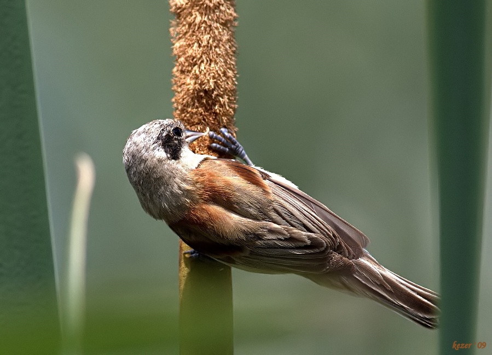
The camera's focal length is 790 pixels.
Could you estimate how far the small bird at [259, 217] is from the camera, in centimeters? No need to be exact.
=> 23
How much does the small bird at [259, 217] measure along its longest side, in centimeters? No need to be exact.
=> 10
